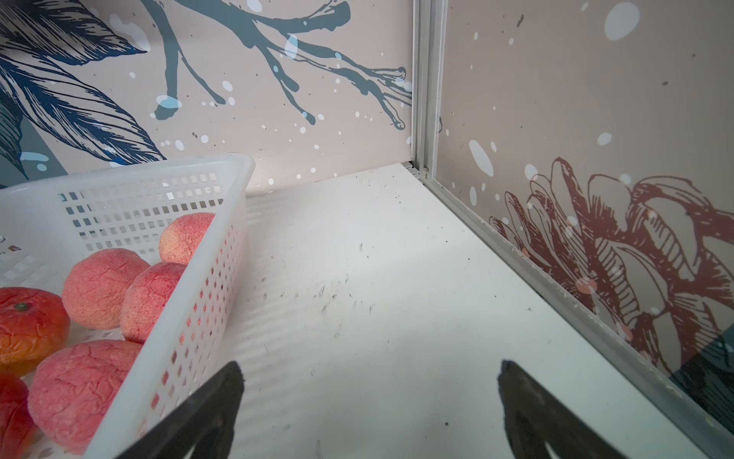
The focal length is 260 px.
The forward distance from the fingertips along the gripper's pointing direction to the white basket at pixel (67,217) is 19.4cm.
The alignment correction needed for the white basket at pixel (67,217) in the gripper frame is 33.6cm left and 3.1cm down.
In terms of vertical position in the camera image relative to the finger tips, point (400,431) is further down.
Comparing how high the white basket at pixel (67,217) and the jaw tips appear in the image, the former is higher.
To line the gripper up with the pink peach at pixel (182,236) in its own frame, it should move 18.2cm left and 3.1cm down.
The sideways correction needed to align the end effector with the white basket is 33.6cm left.
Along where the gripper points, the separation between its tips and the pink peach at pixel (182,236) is 15.5cm.
